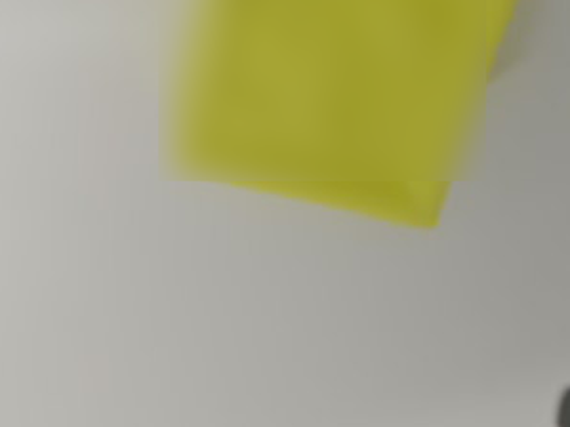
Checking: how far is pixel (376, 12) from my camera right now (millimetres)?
176 mm
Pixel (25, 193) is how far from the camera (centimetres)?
23.7 cm
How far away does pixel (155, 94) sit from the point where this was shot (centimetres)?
23.1 cm
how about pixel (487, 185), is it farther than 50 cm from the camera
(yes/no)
no
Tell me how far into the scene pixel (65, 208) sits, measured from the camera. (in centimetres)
24.0 cm
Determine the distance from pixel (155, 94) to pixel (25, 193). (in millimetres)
42 mm
